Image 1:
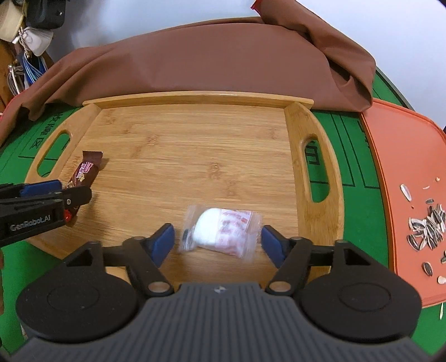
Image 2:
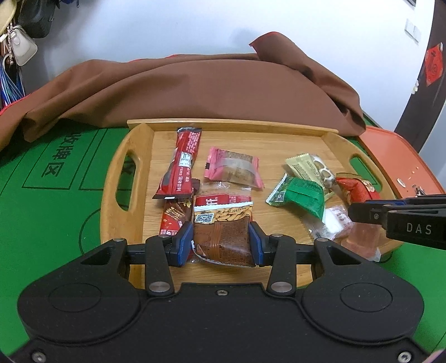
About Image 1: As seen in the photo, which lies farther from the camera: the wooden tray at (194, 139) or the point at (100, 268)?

The wooden tray at (194, 139) is more distant.

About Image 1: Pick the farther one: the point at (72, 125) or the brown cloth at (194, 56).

The brown cloth at (194, 56) is deeper.

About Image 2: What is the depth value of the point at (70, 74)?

The camera is 28.4 centimetres from the point at (70, 74).

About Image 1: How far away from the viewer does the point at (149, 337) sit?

About 3.6 centimetres from the camera.

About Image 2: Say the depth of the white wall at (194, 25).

Depth: 63.2 centimetres.

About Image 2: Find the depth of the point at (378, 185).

The depth is 25.7 centimetres.

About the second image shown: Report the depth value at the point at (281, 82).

The depth is 40.2 centimetres.

